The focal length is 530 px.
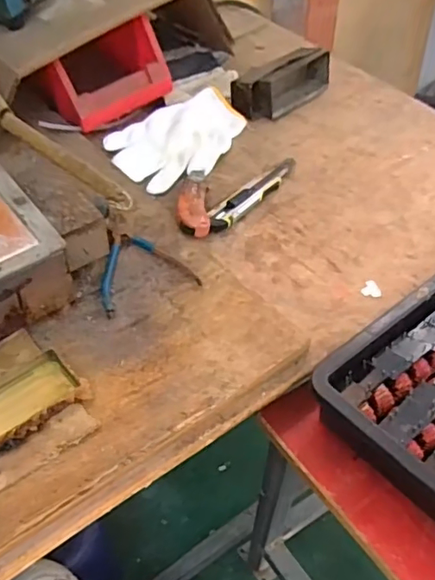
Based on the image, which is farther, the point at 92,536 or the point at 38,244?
the point at 92,536

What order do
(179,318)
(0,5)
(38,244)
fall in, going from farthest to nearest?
(0,5), (179,318), (38,244)

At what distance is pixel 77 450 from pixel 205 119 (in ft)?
1.74

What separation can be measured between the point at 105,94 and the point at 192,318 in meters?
0.39

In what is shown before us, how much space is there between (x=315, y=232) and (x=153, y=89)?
321 millimetres

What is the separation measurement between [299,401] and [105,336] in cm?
21.7

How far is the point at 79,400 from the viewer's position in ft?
1.58

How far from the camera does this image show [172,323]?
0.56 meters

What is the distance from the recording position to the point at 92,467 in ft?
1.45

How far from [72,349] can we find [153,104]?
45.2 cm

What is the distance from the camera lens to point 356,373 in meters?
0.54

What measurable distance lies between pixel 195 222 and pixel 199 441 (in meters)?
0.26

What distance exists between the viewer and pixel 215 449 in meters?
1.23

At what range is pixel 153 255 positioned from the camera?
24.51 inches

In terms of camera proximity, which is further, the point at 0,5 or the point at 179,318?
the point at 0,5

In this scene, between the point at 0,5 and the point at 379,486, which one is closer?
the point at 379,486

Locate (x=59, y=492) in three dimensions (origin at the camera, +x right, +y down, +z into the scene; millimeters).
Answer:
(-137, 174, 424)

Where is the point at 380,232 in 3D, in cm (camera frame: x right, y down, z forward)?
(19.4, -6.0, 69.0)

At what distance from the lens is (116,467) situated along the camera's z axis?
0.45 m

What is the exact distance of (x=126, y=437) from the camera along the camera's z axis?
464 mm

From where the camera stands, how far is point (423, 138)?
820mm

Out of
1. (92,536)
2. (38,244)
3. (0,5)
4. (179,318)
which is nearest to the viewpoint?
(38,244)

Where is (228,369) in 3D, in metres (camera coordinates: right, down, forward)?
(0.010, 0.081, 0.518)
